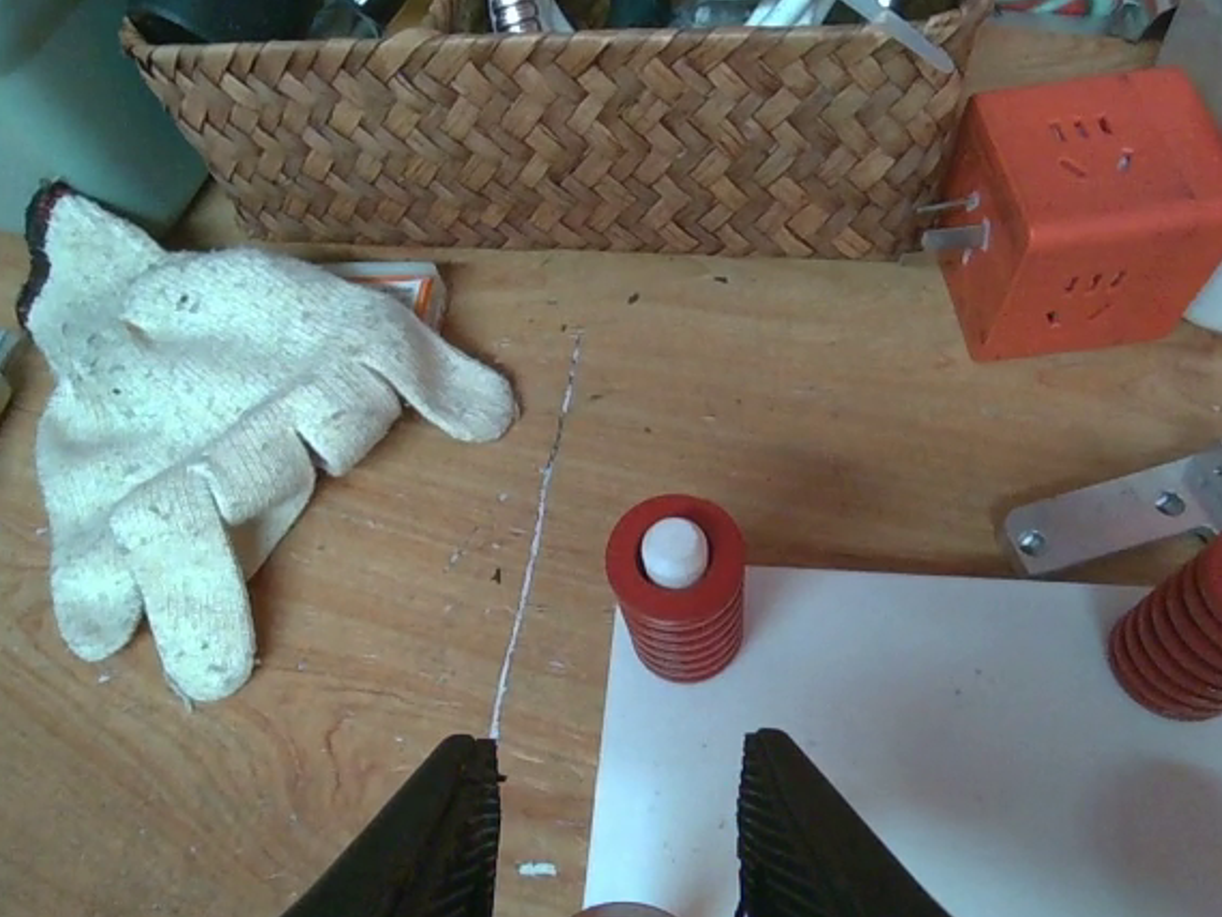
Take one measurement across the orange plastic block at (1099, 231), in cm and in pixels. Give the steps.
True size ≈ 7.8 cm
Opposite edges: (1078, 81), (1116, 345)
Size in pixels = √((1116 − 1078)² + (345 − 81)²) = 267 px
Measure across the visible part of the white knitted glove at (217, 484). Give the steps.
True size ≈ 13.2 cm
Opposite edges: (161, 660), (289, 259)
Size in pixels = √((289 − 161)² + (660 − 259)²) = 421 px
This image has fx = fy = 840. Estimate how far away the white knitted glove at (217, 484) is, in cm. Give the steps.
Distance from the camera = focal length × true size ÷ size in pixels = 840 × 13.2 ÷ 421 = 26.3 cm
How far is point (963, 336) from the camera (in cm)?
27.2
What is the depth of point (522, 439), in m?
0.274
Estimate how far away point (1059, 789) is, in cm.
19.3
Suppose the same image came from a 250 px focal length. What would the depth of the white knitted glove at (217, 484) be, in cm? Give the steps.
Distance from the camera = focal length × true size ÷ size in pixels = 250 × 13.2 ÷ 421 = 7.8 cm
